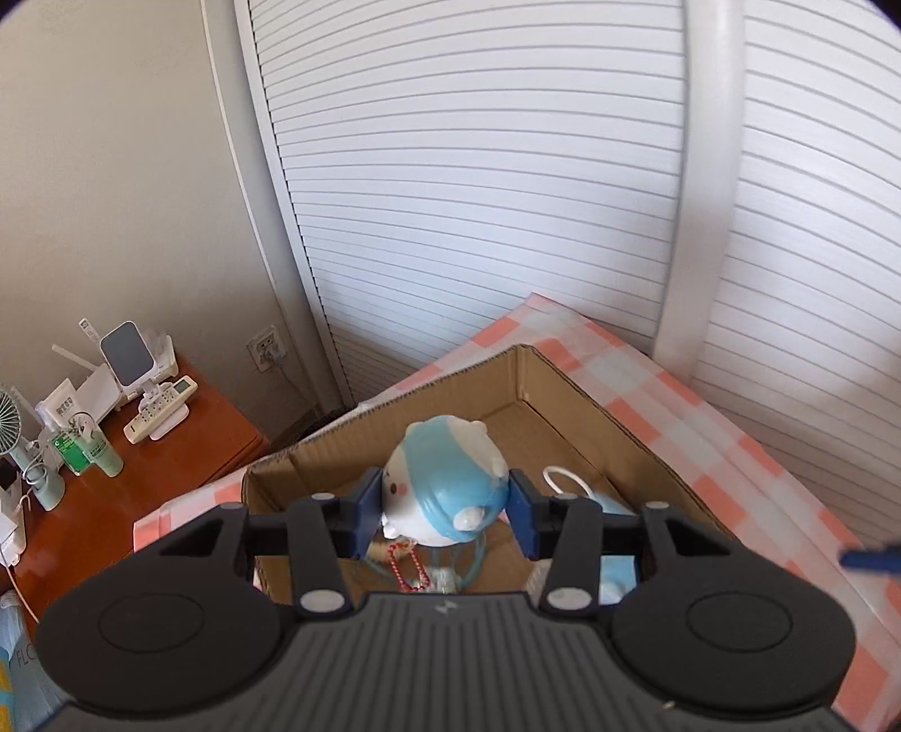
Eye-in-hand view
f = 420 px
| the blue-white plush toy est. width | 1.6 inches |
